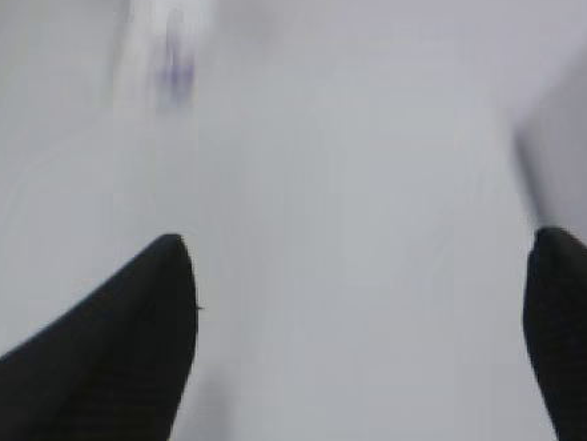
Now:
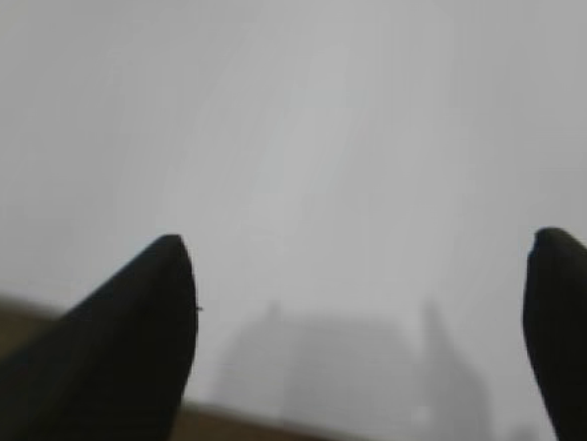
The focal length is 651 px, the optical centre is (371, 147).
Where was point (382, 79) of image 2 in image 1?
hidden
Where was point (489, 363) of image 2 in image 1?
out of view
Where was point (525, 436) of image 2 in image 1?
out of view
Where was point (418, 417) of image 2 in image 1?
out of view
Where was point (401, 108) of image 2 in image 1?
hidden
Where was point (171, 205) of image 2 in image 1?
out of view
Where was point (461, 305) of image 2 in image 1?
out of view
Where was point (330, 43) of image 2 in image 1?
[61, 250]
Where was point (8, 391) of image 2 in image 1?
on the gripper
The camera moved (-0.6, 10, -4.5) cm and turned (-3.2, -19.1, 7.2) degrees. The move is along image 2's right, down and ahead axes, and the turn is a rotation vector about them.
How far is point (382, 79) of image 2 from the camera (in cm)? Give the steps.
Same point in image 1: hidden, so can't triangulate
Depth ≈ 36.4 cm
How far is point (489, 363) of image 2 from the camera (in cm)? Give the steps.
Same point in image 1: out of view, so can't triangulate
Depth ≈ 28.4 cm
